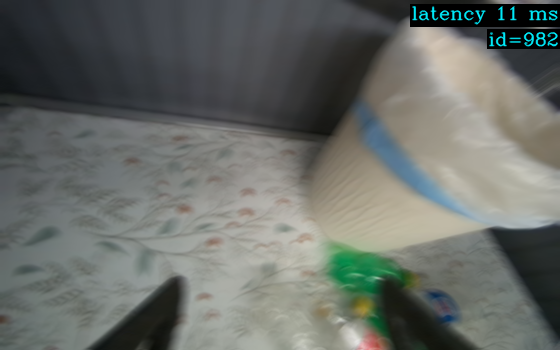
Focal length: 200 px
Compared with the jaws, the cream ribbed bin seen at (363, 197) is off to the right.
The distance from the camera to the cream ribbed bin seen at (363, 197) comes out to 275 mm.
